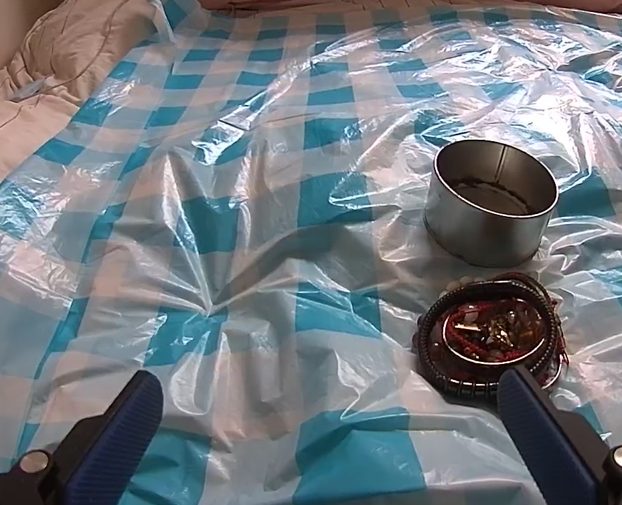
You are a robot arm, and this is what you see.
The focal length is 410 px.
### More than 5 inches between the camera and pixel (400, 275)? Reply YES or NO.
YES

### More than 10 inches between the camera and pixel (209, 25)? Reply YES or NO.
YES

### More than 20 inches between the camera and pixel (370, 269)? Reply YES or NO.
NO

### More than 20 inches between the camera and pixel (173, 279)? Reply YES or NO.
NO

